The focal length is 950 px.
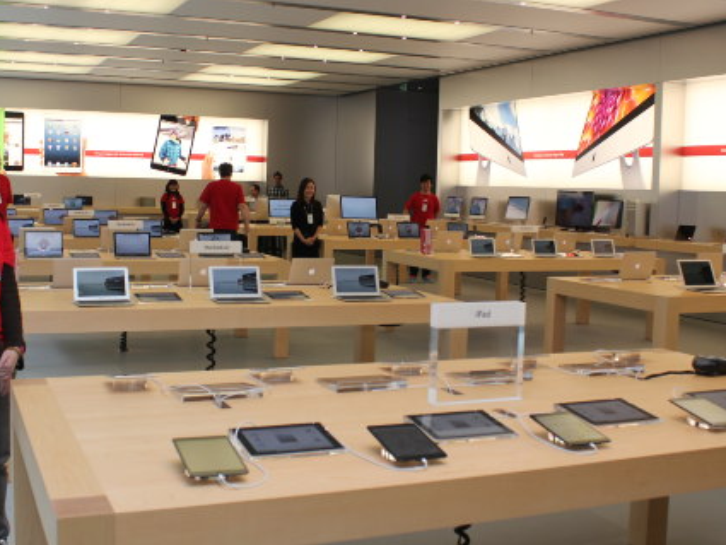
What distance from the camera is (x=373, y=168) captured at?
18854mm

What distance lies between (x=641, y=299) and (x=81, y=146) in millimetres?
14919

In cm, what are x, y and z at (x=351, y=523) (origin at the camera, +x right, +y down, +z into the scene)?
(-2, 51, 194)

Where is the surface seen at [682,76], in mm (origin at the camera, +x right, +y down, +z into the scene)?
(3717, -2287, 11074)

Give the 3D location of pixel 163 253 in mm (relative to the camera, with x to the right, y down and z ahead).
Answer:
(-1657, -156, 7813)

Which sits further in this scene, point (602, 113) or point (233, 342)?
point (602, 113)

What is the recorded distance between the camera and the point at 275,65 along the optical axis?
15112 millimetres

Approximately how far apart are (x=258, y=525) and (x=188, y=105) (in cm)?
1803

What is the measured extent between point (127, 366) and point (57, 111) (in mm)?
12960

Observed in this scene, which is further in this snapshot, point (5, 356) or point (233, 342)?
point (233, 342)

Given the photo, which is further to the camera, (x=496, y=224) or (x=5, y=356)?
(x=496, y=224)

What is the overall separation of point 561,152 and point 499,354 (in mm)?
6958

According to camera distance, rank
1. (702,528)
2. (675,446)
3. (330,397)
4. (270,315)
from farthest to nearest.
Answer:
(270,315)
(702,528)
(330,397)
(675,446)

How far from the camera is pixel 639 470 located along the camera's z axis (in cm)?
223

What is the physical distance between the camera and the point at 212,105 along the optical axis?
63.4 feet

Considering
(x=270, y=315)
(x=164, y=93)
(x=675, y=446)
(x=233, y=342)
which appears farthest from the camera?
(x=164, y=93)

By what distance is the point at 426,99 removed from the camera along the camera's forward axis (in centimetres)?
1812

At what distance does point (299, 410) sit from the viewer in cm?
259

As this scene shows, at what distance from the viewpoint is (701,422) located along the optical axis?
8.31 ft

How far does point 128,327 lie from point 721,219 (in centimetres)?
799

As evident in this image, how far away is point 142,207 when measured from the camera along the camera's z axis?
17.9 m

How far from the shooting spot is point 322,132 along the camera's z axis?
20312 millimetres

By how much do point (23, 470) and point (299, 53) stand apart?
11799 millimetres
